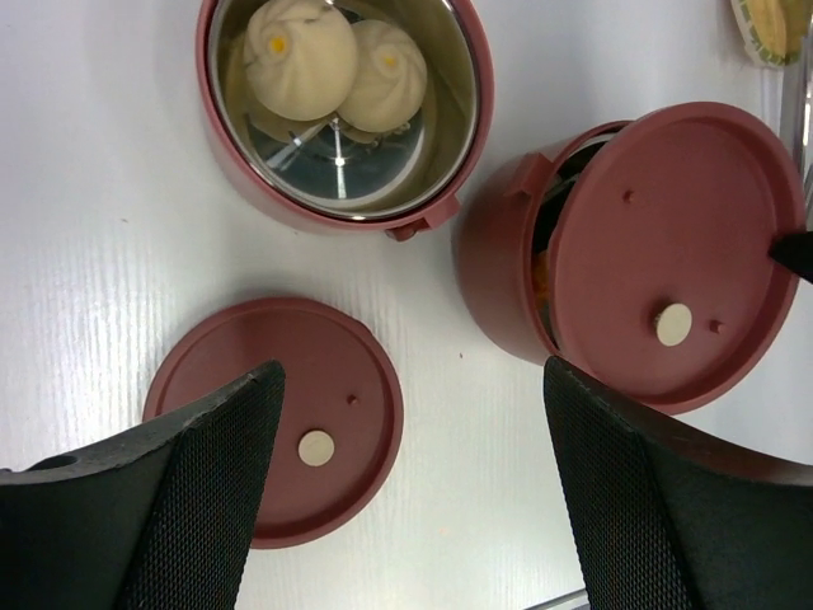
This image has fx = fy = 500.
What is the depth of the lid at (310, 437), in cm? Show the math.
Physical size ≈ 14.4 cm
Edge pixels: (208, 317), (366, 503)
Size in the image = √((366 - 208)² + (503 - 317)²) = 244 px
Depth = focal length × physical size / size in the image = 500 × 14.4 / 244 = 29.5 cm
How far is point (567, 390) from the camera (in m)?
0.12
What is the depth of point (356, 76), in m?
0.26
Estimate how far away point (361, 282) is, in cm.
31.0
